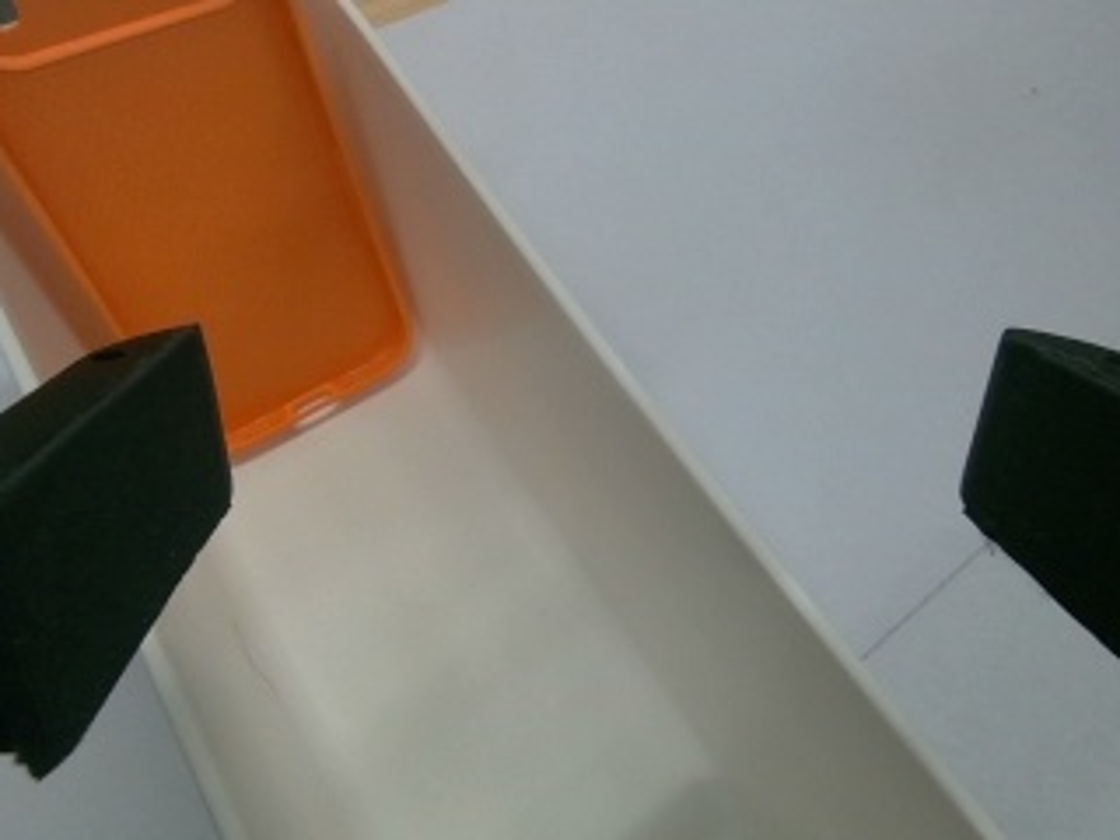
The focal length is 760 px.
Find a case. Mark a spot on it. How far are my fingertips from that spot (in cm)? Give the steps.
Where the fingertips would meet: at (579, 387), depth ≈ 10.8 cm
Case: at (208, 194), depth ≈ 19.0 cm
Ahead = object depth − fingertip depth = 19.0 − 10.8 = 8.2 cm
Right of the fingertips ≈ -9.0 cm
Down from the fingertips ≈ -5.2 cm
Total distance = √(ahead² + right² + down²) = √(8.2² + (-9.0)² + (-5.2)²) = 13.2 cm
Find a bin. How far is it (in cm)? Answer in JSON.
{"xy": [505, 666], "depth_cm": 20.7}
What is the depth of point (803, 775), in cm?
16.0
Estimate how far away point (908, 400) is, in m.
0.26
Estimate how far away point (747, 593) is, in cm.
14.0
